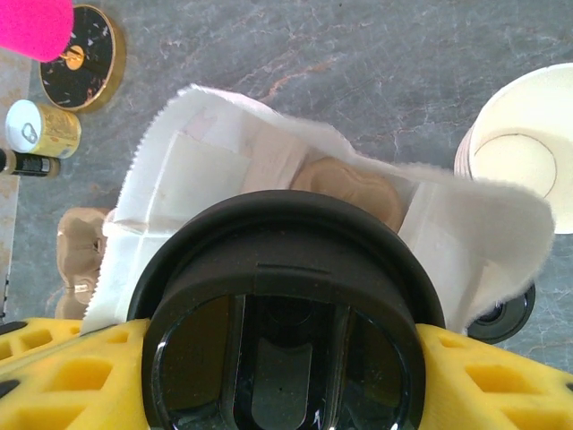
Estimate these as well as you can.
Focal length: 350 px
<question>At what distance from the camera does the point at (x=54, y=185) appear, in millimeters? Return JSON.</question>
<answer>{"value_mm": 557}</answer>
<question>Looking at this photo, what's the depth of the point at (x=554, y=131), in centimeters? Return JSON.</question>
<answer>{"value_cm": 23.9}</answer>
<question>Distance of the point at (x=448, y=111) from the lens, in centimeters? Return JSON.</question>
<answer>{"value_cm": 35.9}</answer>
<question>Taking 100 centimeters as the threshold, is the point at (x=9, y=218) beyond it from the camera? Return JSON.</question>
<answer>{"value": false}</answer>
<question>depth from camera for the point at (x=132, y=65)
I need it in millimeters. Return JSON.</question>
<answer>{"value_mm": 502}</answer>
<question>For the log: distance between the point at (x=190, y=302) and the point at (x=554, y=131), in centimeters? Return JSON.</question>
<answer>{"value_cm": 27.3}</answer>
